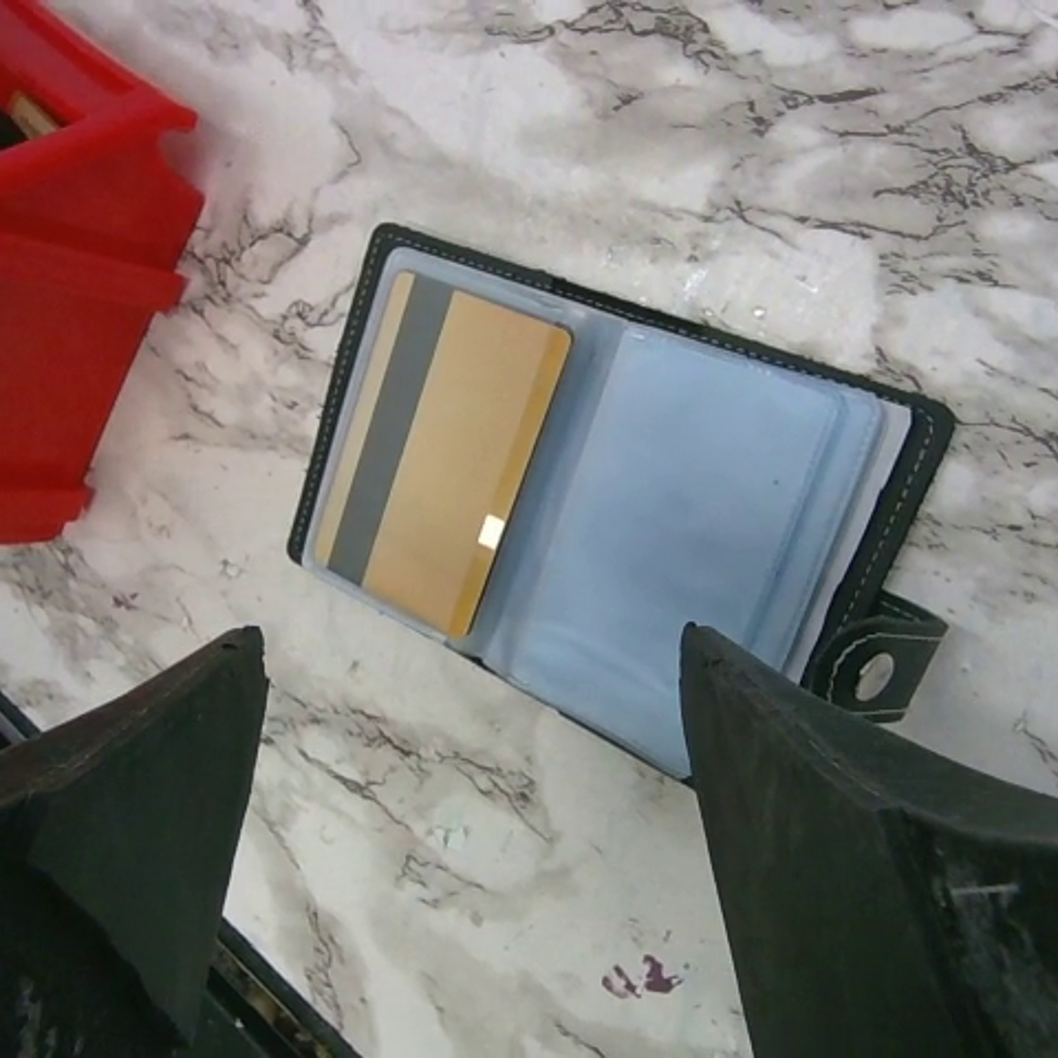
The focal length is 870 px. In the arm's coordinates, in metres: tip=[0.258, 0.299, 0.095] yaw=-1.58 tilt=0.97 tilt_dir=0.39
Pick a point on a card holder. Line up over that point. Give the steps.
Card holder: at (563, 472)
Where the gripper would land: (623, 612)
Offset right in the picture ~ -0.014 m
Offset up in the picture ~ 0.034 m
Picture right, in the arm's axes = (cos(yaw), sin(yaw)) = (cos(-1.58), sin(-1.58)) = (-0.009, -1.000)
Picture up, in the arm's axes = (-sin(yaw), cos(yaw)) = (1.000, -0.009)
Move = offset right * picture right + offset up * picture up = -0.014 * (-0.009, -1.000) + 0.034 * (1.000, -0.009) = (0.034, 0.014) m
Goal = tip + move = (0.258, 0.299) + (0.034, 0.014) = (0.292, 0.313) m
Distance to move = sqrt(0.034**2 + 0.014**2) = 0.037 m
Lined up before moving (within 0.02 m)? 0.037 >= 0.02, so no
